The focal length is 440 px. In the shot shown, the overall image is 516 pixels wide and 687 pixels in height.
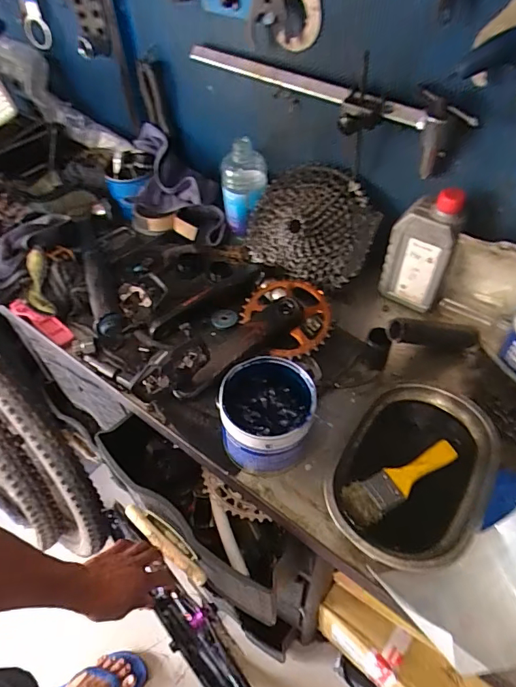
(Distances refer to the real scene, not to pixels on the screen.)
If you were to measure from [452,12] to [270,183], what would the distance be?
316mm

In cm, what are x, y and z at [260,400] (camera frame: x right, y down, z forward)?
(0.3, 6.7, 52.1)

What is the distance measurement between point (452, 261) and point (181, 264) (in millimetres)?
414

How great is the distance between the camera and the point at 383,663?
0.707 meters

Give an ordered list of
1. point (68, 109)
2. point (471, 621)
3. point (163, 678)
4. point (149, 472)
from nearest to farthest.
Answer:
point (471, 621), point (149, 472), point (68, 109), point (163, 678)

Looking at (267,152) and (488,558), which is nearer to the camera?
(488,558)

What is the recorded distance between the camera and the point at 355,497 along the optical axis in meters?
0.464

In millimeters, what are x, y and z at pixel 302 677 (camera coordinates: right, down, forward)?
(104, 788, 1050)

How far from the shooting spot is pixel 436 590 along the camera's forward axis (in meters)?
0.420

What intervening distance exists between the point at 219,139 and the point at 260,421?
0.522 metres

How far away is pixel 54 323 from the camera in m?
0.660

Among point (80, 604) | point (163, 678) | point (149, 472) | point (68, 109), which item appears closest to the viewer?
point (80, 604)

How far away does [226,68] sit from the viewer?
0.635 m

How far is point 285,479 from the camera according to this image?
1.642 ft

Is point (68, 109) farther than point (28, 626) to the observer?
No

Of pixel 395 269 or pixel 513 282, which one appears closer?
pixel 513 282

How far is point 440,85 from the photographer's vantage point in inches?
19.63

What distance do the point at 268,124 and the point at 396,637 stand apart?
2.741 ft

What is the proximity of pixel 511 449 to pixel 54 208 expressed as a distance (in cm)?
81.1

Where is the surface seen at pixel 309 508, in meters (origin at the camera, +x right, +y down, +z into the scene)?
(0.056, 0.178, 0.480)

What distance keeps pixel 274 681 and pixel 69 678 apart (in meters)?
0.485

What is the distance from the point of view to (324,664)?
1.056m

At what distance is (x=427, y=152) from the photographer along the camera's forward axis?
20.92 inches
